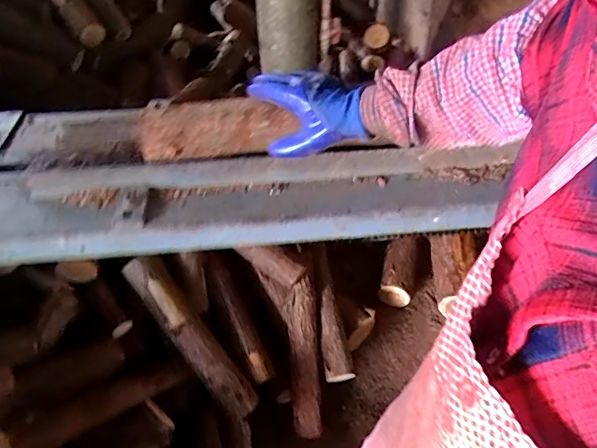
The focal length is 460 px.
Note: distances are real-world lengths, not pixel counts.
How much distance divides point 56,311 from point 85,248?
0.59 m

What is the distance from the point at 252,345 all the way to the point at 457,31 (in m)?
2.16

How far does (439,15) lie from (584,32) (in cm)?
253.3

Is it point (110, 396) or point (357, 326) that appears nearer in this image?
point (110, 396)

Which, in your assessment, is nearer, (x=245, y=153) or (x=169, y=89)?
(x=245, y=153)

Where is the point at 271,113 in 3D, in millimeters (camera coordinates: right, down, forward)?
(-40, -160, 669)

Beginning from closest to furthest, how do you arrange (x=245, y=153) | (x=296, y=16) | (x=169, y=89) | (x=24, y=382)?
(x=245, y=153) → (x=24, y=382) → (x=296, y=16) → (x=169, y=89)

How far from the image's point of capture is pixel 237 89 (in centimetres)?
195.6

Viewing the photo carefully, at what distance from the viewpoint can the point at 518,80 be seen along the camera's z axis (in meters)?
0.43

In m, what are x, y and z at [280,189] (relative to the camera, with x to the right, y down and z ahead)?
(-0.027, -0.049, 0.668)

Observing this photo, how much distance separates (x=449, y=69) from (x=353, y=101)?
117 millimetres

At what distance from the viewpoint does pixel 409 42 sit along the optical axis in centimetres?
259.8

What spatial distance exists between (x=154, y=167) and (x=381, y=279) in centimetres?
112.1

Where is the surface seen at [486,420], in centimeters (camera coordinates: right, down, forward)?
(8.3, 8.7, 20.6)

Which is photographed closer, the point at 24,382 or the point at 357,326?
the point at 24,382

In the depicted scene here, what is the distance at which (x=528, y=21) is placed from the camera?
43.0cm

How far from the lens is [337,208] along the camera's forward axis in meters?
0.64

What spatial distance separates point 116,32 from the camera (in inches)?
65.54

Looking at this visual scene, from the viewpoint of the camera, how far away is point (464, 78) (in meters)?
0.48

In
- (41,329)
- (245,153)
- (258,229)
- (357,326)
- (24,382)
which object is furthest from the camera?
(357,326)

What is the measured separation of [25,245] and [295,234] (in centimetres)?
36.4

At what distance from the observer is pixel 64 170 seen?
697mm

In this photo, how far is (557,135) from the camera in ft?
0.86
